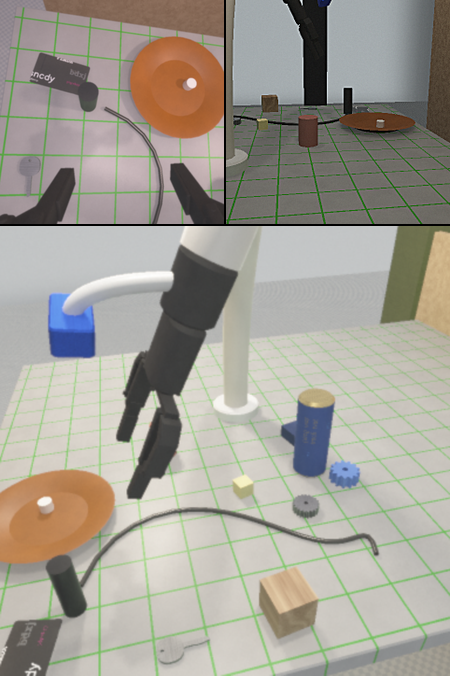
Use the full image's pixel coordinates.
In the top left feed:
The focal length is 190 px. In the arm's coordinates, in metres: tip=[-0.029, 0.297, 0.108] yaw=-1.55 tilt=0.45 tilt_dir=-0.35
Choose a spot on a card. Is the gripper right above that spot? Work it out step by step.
Card: at (59, 74)
Spot straight below the gripper: (104, 158)
Gap right in the picture ≈ -0.073 m
Gap up in the picture ≈ 0.142 m
Picture right, in the arm's axes = (cos(yaw), sin(yaw)) = (cos(-1.55), sin(-1.55)) = (0.021, -1.000)
Picture up, in the arm's axes = (-sin(yaw), cos(yaw)) = (1.000, 0.021)
Move = gap right × picture right + gap up × picture up = -0.073 × (0.021, -1.000) + 0.142 × (1.000, 0.021) = (0.140, 0.076) m
New position = tip + move = (-0.029, 0.297) + (0.140, 0.076) = (0.111, 0.373) m
Length of the move = √(0.140² + 0.076²) = 0.159 m
Lined up (within 0.02 m)? 0.159 ≥ 0.02, so no
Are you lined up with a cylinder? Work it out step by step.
Cylinder: at (88, 96)
Spot straight below the gripper: (104, 158)
Gap right in the picture ≈ -0.025 m
Gap up in the picture ≈ 0.084 m
Picture right, in the arm's axes = (cos(yaw), sin(yaw)) = (cos(-1.55), sin(-1.55)) = (0.021, -1.000)
Picture up, in the arm's axes = (-sin(yaw), cos(yaw)) = (1.000, 0.021)
Move = gap right × picture right + gap up × picture up = -0.025 × (0.021, -1.000) + 0.084 × (1.000, 0.021) = (0.083, 0.027) m
New position = tip + move = (-0.029, 0.297) + (0.083, 0.027) = (0.054, 0.324) m
Length of the move = √(0.083² + 0.027²) = 0.087 m
Lined up (within 0.02 m)? 0.087 ≥ 0.02, so no
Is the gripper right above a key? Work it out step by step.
Key: at (29, 170)
Spot straight below the gripper: (104, 158)
Gap right in the picture ≈ -0.110 m
Gap up in the picture ≈ -0.012 m
Picture right, in the arm's axes = (cos(yaw), sin(yaw)) = (cos(-1.55), sin(-1.55)) = (0.021, -1.000)
Picture up, in the arm's axes = (-sin(yaw), cos(yaw)) = (1.000, 0.021)
Move = gap right × picture right + gap up × picture up = -0.110 × (0.021, -1.000) + (-0.012) × (1.000, 0.021) = (-0.014, 0.110) m
New position = tip + move = (-0.029, 0.297) + (-0.014, 0.110) = (-0.043, 0.407) m
Length of the move = √((-0.014)² + 0.110²) = 0.111 m
Lined up (within 0.02 m)? 0.111 ≥ 0.02, so no
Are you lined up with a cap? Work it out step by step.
Cap: at (189, 84)
Spot straight below the gripper: (104, 158)
Gap right in the picture ≈ 0.153 m
Gap up in the picture ≈ 0.124 m
Picture right, in the arm's axes = (cos(yaw), sin(yaw)) = (cos(-1.55), sin(-1.55)) = (0.021, -1.000)
Picture up, in the arm's axes = (-sin(yaw), cos(yaw)) = (1.000, 0.021)
Move = gap right × picture right + gap up × picture up = 0.153 × (0.021, -1.000) + 0.124 × (1.000, 0.021) = (0.127, -0.150) m
New position = tip + move = (-0.029, 0.297) + (0.127, -0.150) = (0.098, 0.147) m
Length of the move = √(0.127² + (-0.150)²) = 0.197 m
Lined up (within 0.02 m)? 0.197 ≥ 0.02, so no
